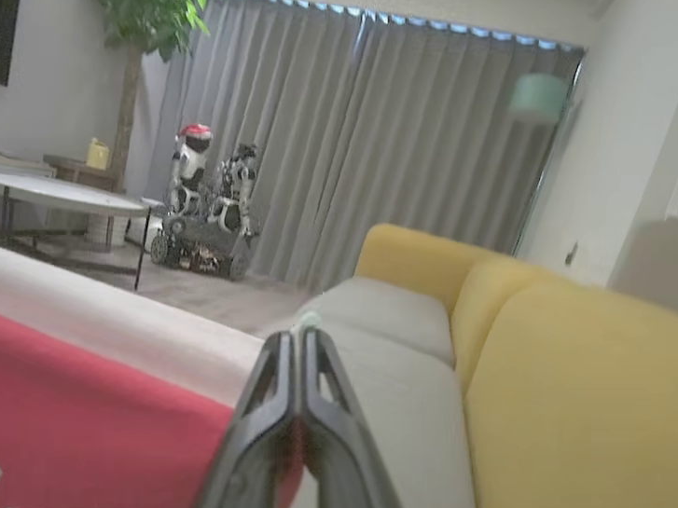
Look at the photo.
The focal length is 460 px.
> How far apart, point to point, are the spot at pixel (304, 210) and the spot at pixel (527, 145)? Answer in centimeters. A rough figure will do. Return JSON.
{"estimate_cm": 162}
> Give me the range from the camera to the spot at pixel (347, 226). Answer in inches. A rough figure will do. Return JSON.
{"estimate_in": 143}
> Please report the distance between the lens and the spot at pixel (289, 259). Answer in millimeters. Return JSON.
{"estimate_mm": 3717}
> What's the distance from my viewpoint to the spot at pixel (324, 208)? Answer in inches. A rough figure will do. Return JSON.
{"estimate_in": 144}
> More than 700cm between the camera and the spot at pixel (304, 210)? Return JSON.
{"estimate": false}
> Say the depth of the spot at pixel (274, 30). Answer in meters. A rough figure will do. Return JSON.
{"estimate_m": 3.68}
